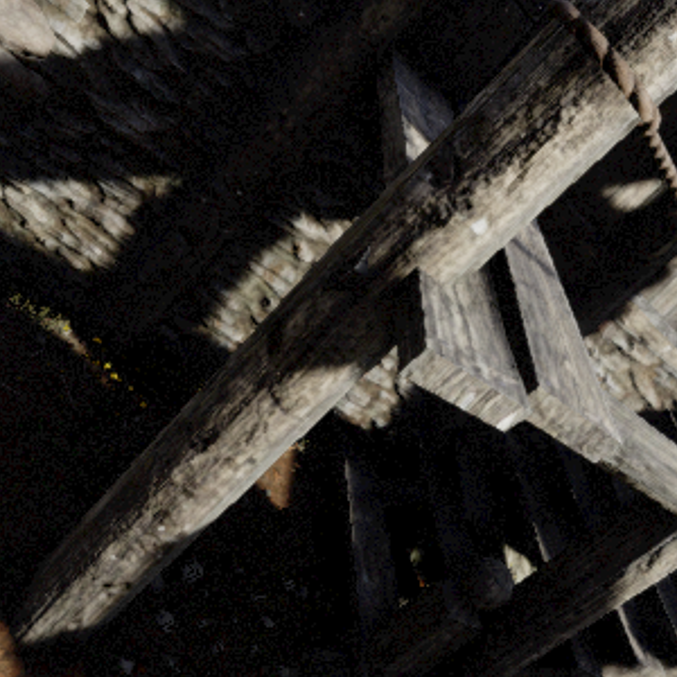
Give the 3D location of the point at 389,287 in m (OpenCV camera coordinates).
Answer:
(0.19, -0.17, 2.54)

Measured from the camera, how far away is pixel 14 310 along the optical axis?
16.2ft

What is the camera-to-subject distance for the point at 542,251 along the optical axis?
11.6 ft

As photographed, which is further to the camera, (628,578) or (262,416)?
(628,578)

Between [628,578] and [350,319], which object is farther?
[628,578]

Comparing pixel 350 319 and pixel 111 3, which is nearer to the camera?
pixel 350 319

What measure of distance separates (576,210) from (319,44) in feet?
6.52

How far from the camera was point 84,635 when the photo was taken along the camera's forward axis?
11.8ft

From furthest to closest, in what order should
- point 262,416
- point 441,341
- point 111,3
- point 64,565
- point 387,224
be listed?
point 111,3, point 64,565, point 262,416, point 387,224, point 441,341

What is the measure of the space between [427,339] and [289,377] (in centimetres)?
70

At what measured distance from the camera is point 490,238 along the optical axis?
2476 millimetres

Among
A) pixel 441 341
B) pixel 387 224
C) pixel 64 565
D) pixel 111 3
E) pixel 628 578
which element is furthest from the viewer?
pixel 111 3

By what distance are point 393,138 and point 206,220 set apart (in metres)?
1.78

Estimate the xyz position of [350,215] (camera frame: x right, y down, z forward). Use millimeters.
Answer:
(118, -786, 4873)

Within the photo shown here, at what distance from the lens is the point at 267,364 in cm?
278

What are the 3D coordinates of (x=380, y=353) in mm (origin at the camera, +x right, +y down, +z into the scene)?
(176, 67, 2762)

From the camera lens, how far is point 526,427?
606 cm

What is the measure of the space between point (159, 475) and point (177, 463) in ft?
0.37

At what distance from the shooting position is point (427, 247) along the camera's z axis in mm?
2462

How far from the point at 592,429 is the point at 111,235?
3459 mm

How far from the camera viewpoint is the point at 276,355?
2757 millimetres

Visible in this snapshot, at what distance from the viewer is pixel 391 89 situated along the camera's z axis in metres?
3.79

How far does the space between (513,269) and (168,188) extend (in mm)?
2564
